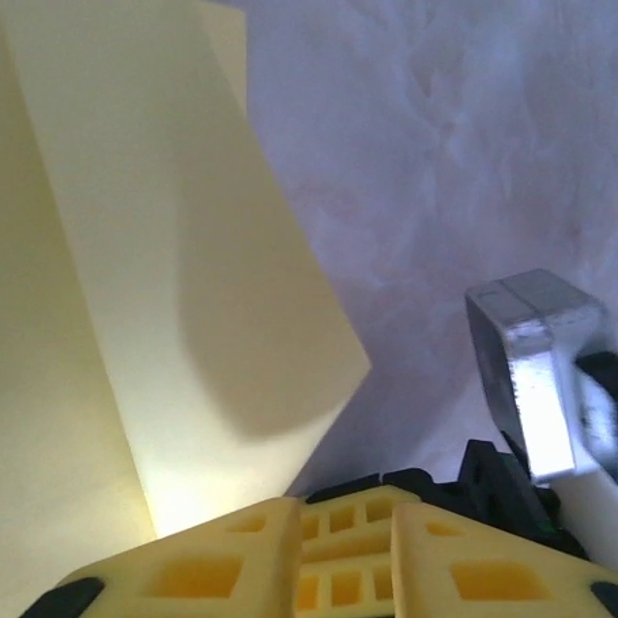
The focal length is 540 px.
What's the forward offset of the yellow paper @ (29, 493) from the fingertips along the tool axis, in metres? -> 0.014
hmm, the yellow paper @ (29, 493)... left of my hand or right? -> left
